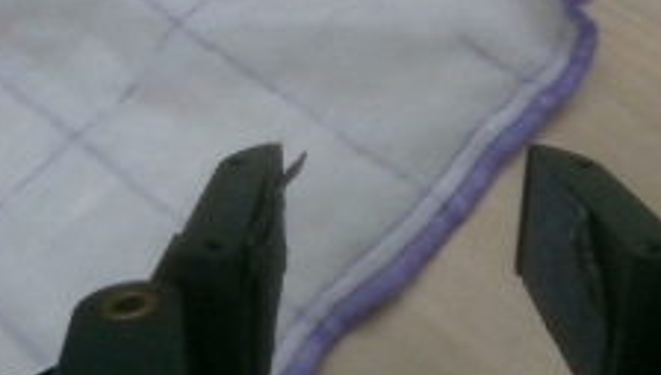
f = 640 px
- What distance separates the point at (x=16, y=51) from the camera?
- The distance between the camera and the point at (x=16, y=51) comes out to 19.4 cm.
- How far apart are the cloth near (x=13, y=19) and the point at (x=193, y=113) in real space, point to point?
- Measured point to point, the cloth near (x=13, y=19) and the point at (x=193, y=113) are 7.1 cm apart.
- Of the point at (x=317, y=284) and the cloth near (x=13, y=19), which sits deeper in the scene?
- Given the point at (x=317, y=284) and the cloth near (x=13, y=19), the farther one from the lens is the cloth near (x=13, y=19).
